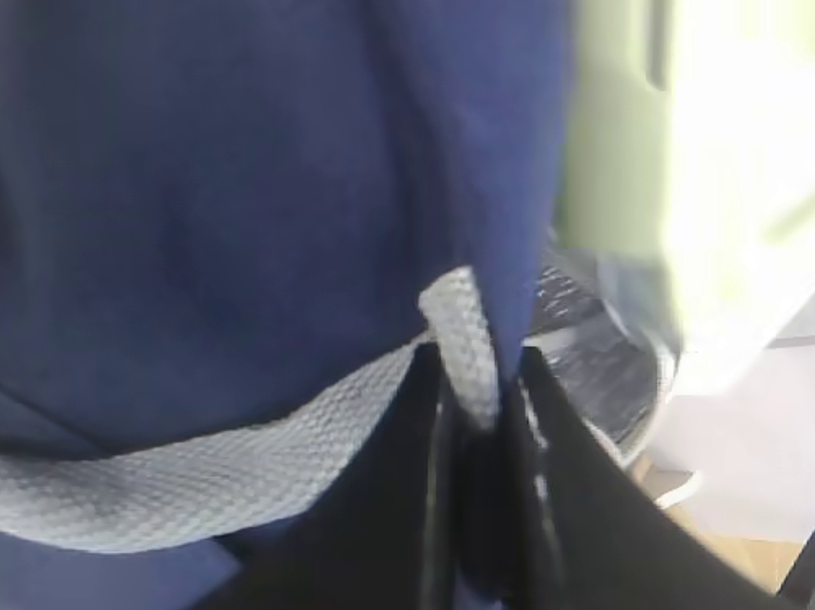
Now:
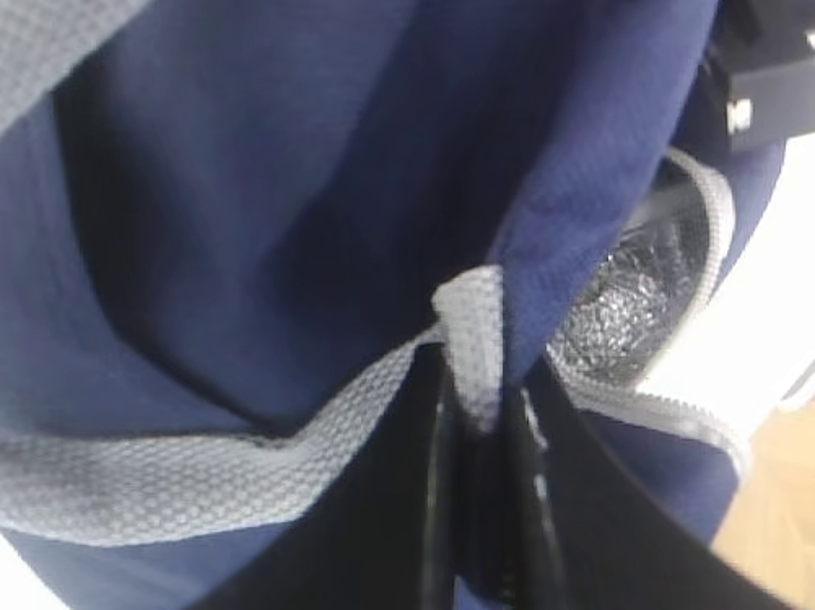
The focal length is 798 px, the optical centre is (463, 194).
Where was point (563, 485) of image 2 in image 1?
on the gripper
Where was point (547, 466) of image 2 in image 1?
on the gripper
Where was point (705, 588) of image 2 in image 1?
on the gripper
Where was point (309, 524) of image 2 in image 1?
on the gripper
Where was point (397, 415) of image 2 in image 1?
on the gripper
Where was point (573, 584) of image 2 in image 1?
on the gripper
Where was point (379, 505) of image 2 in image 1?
on the gripper
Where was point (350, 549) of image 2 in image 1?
on the gripper
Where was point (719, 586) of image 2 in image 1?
on the gripper
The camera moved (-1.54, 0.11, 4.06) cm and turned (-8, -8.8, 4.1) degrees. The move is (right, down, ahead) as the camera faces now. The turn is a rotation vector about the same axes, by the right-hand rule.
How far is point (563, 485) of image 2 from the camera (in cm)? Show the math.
In image 1: it moves with the camera, so can't triangulate
Depth by eye ≈ 8.0 cm
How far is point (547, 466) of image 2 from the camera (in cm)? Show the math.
In image 1: it moves with the camera, so can't triangulate
Depth by eye ≈ 8.4 cm
